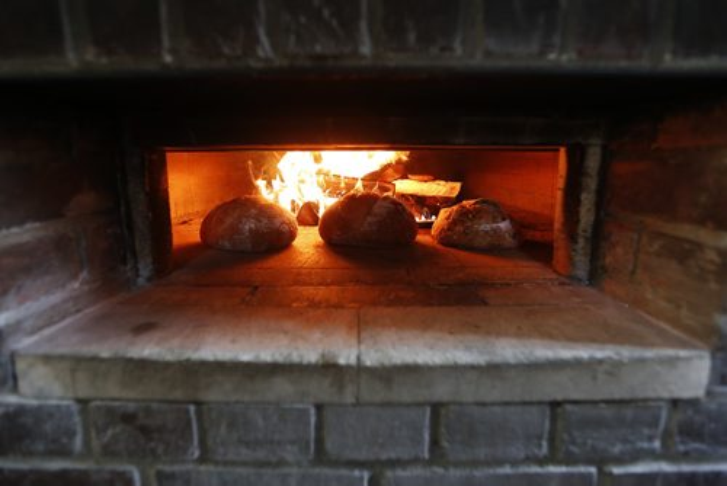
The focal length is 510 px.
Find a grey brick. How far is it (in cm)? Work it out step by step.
Location: (258, 432)
Edge pixels: (205, 429), (311, 434)
Apparent size = √((311 − 205)² + (434 − 429)²) = 106 px
Real size ≈ 11.0 cm
Depth = focal length × real size / apparent size = 510 × 11.0 / 106 = 52.9 cm
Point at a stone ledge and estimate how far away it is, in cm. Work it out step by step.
Location: (364, 348)
Edge pixels: (15, 354), (707, 354)
Apparent size = 707 − 15 = 692 px
Real size ≈ 71.1 cm
Depth = focal length × real size / apparent size = 510 × 71.1 / 692 = 52.4 cm
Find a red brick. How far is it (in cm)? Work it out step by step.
Location: (620, 251)
Edge pixels: (618, 278), (620, 223)
Apparent size = √((620 − 618)² + (278 − 223)²) = 55 px
Real size ≈ 7.2 cm
Depth = focal length × real size / apparent size = 510 × 7.2 / 55 = 66.8 cm
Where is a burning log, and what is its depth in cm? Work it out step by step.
Location: (429, 188)
Edge pixels: (394, 185), (458, 191)
Apparent size = √((458 − 394)² + (191 − 185)²) = 64 px
Real size ≈ 14.5 cm
Depth = focal length × real size / apparent size = 510 × 14.5 / 64 = 115.5 cm
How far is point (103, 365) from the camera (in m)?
0.52
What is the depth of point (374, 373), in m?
0.51
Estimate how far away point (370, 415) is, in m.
0.53
